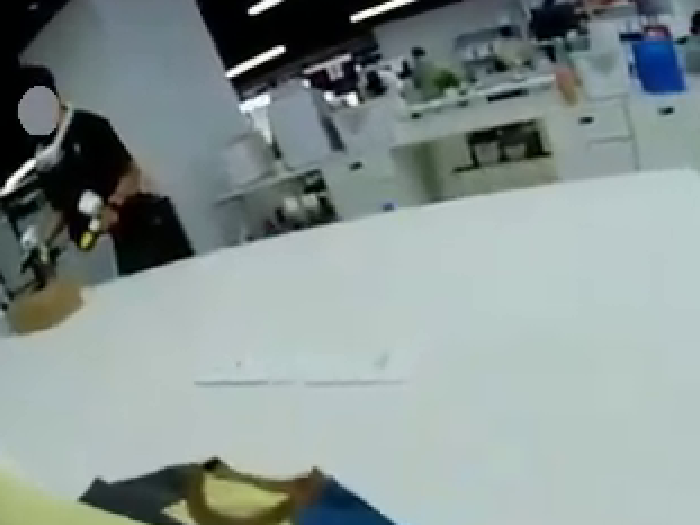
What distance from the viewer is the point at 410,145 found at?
2.52 metres

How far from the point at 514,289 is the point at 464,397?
196 millimetres

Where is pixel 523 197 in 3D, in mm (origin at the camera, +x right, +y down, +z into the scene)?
(322, -126, 842)

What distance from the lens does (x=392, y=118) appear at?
2383mm

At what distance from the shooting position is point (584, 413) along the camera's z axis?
1.014ft

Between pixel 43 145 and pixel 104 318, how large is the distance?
1.07 m

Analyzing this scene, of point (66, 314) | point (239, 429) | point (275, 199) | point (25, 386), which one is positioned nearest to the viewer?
point (239, 429)

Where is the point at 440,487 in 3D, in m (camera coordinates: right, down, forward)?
(0.066, 0.148, 0.295)

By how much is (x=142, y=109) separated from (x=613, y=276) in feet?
9.64

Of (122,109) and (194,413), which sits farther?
(122,109)

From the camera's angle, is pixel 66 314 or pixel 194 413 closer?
pixel 194 413

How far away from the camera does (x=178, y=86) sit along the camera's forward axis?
301.6cm

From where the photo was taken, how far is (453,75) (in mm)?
4782

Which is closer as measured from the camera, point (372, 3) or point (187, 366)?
point (187, 366)

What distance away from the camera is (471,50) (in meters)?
5.38

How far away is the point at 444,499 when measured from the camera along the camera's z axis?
28.4 cm

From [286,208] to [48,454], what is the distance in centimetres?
273.9

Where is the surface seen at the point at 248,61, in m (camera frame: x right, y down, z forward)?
(-1.078, -2.377, 5.169)

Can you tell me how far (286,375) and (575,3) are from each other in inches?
238.16

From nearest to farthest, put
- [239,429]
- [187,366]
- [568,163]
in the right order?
[239,429]
[187,366]
[568,163]

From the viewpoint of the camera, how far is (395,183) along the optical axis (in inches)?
91.69

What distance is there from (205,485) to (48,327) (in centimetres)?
110.0

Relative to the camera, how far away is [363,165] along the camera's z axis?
2362 mm
